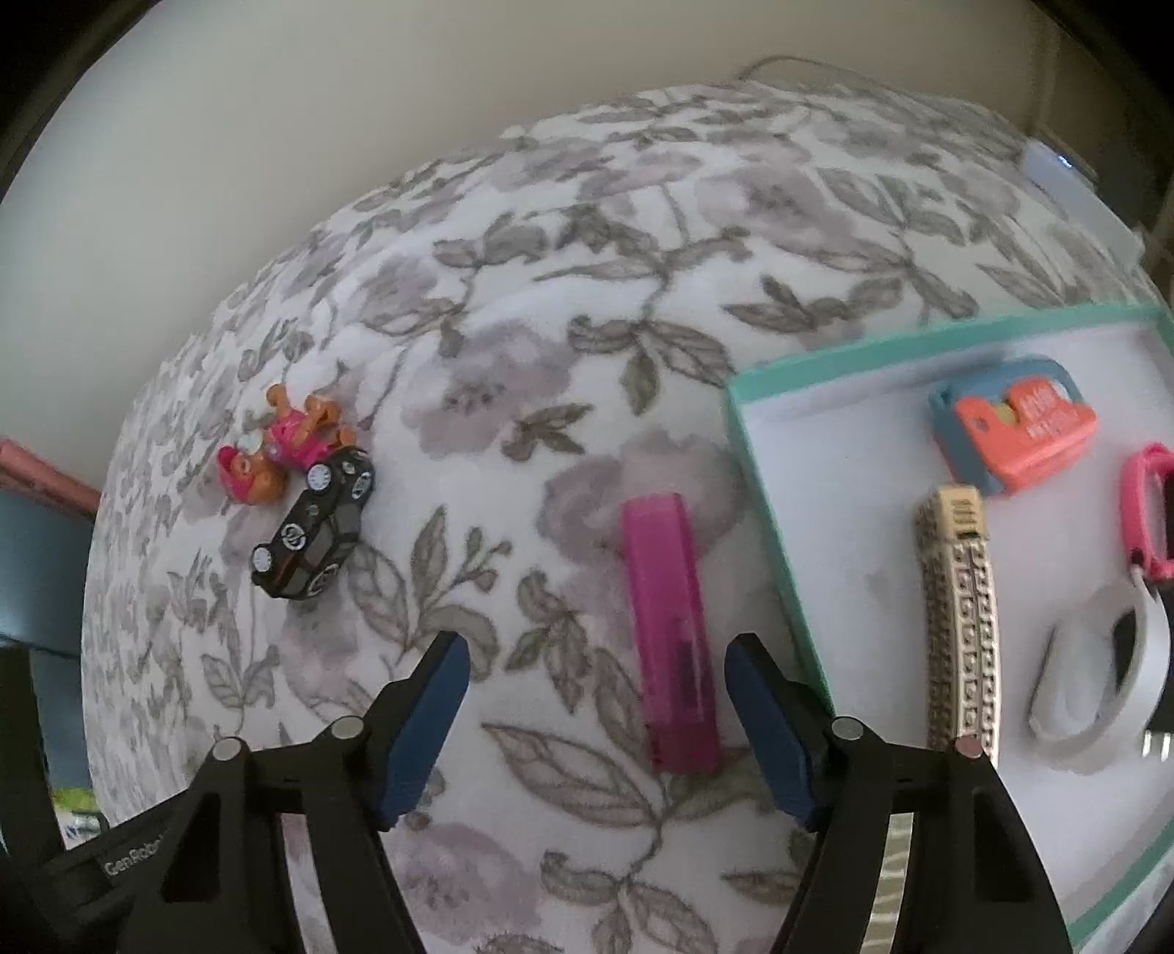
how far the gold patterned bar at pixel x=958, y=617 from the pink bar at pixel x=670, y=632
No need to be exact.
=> 8 centimeters
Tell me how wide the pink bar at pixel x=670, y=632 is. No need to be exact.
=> 2 centimeters
